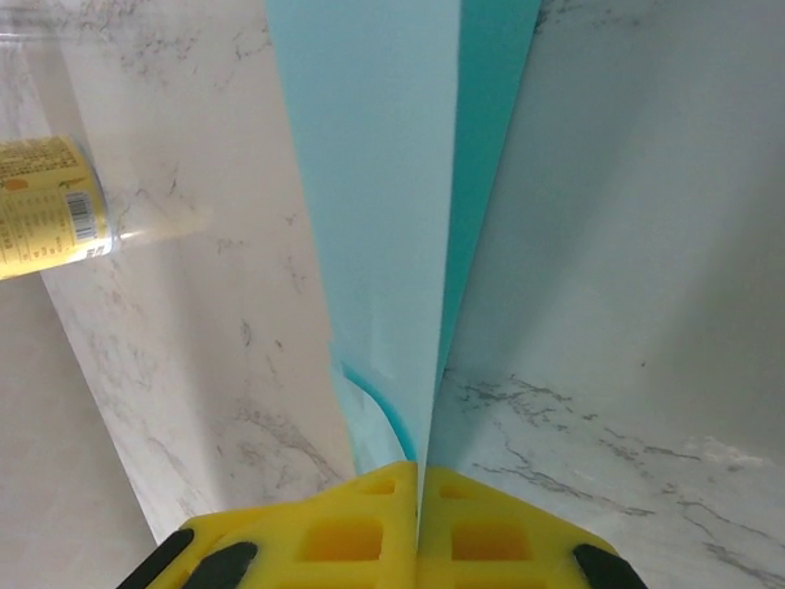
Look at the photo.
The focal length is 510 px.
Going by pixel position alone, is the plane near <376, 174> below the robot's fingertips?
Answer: no
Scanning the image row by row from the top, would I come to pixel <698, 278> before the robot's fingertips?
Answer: yes
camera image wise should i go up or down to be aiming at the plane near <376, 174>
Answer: up
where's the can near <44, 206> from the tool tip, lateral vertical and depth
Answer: 20.4 centimetres to the left / 0.1 centimetres up / 19.7 centimetres forward
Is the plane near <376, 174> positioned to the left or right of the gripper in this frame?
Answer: left
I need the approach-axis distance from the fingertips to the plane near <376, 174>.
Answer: 5.6 centimetres
